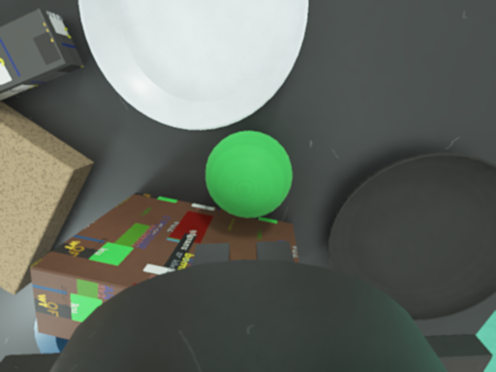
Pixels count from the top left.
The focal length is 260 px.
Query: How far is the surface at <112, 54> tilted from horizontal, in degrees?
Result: ~41 deg
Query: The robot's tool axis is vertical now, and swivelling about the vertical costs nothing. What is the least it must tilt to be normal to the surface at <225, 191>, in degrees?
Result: ~26 deg
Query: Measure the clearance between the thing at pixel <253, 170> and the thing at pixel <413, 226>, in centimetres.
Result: ~4.3 centimeters
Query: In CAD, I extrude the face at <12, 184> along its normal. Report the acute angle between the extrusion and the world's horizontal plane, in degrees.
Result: ~90 deg
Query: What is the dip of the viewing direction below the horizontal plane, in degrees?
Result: ~71 deg
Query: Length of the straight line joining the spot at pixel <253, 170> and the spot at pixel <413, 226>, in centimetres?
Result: ~14.3 centimeters
